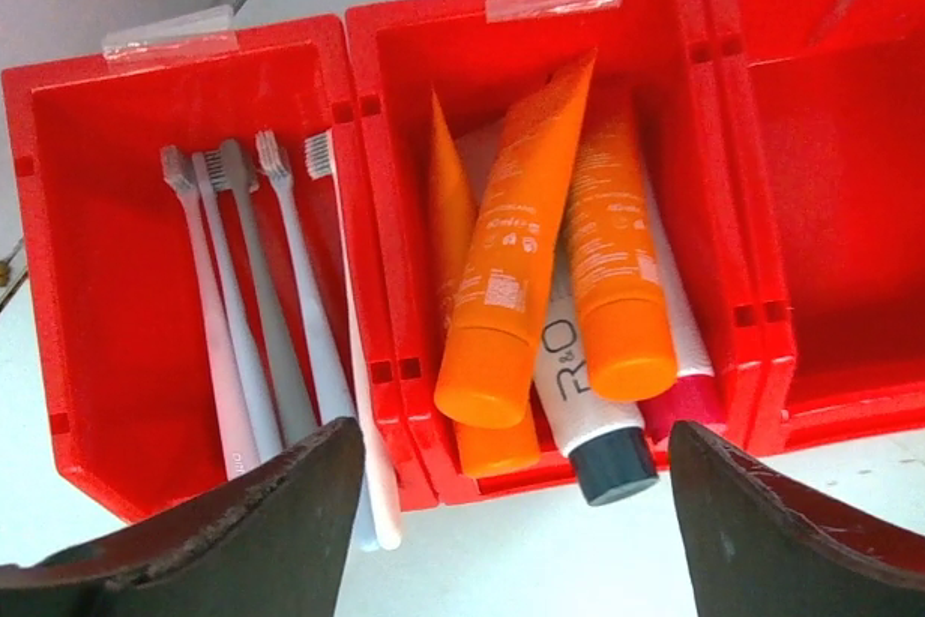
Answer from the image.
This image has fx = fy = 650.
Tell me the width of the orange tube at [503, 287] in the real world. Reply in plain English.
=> 2.6 cm wide.
